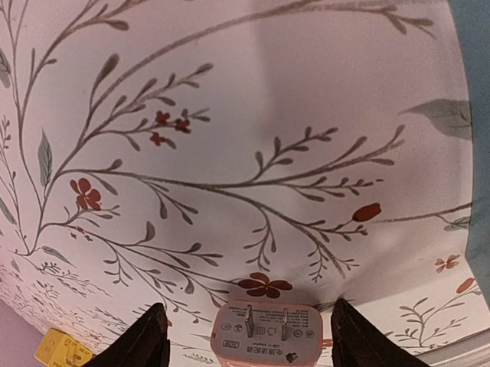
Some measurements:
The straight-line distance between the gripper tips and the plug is 0.008 meters.
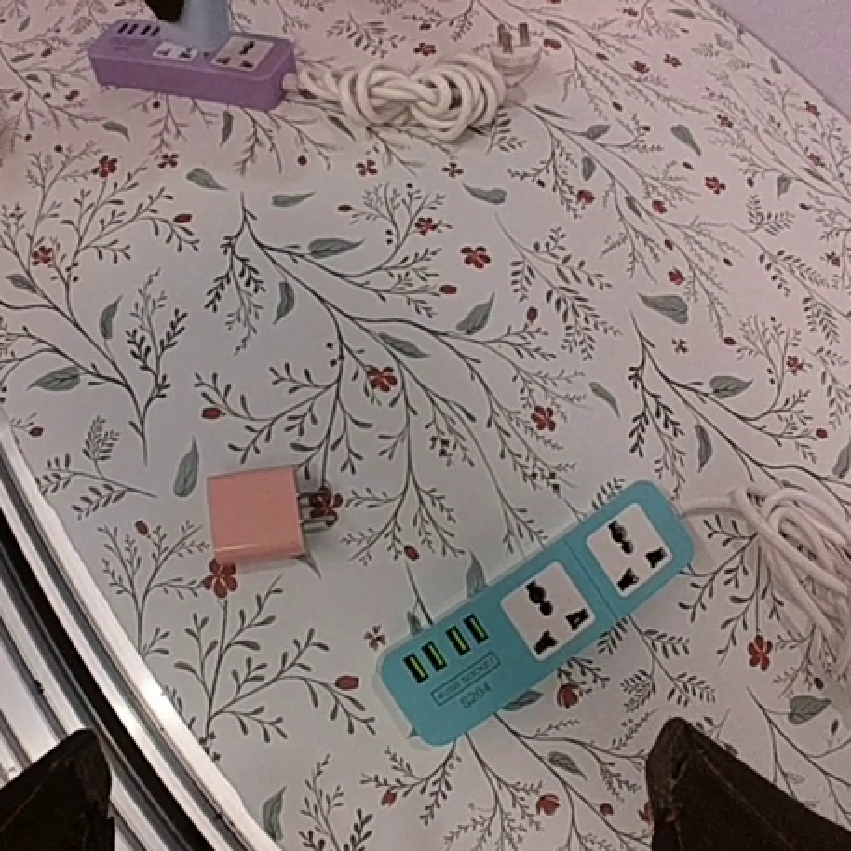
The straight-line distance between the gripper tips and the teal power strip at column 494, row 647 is 0.184 meters.
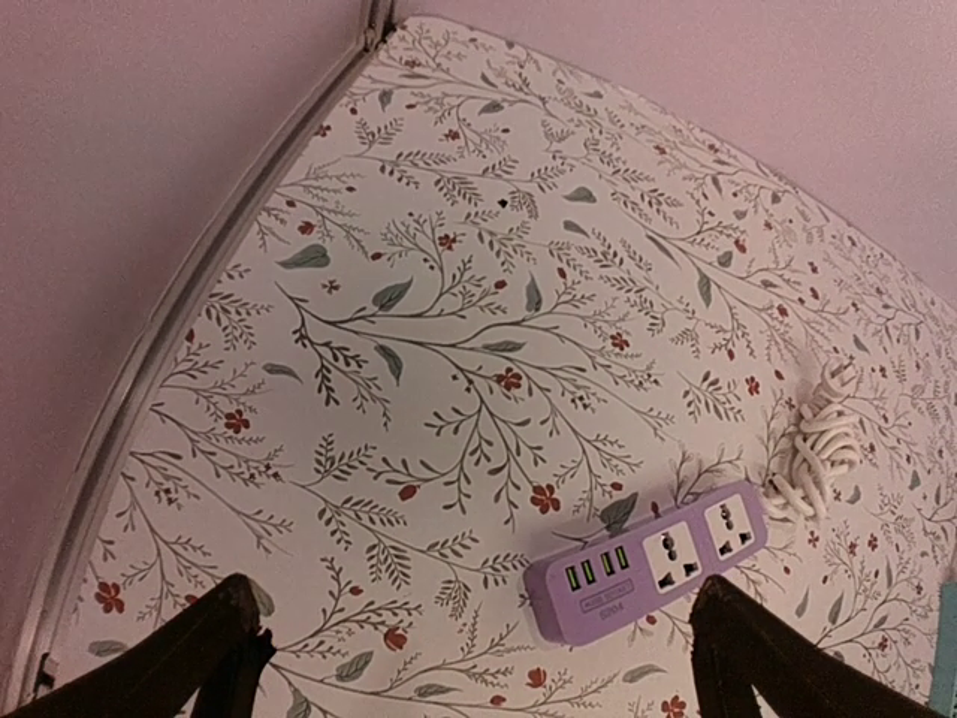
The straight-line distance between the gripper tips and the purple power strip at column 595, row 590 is 0.175 meters.
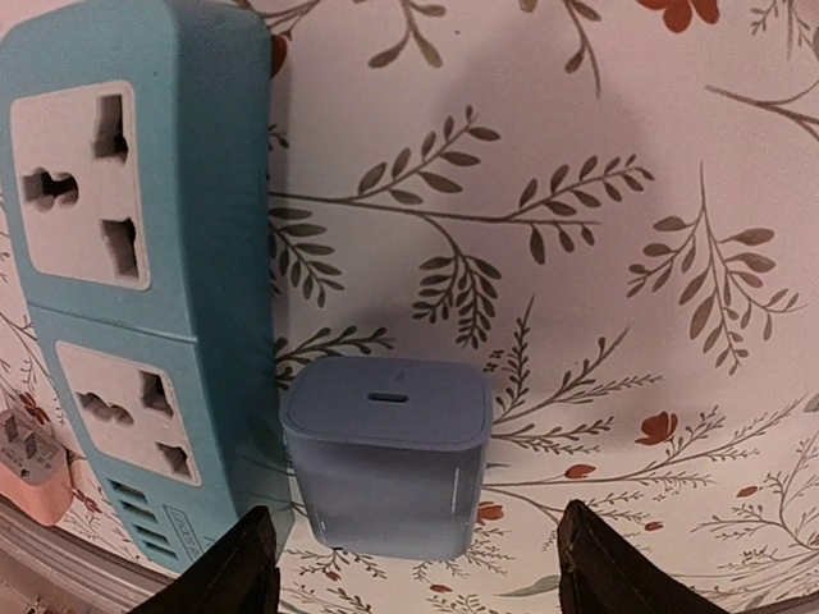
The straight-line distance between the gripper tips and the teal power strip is 0.101 meters.
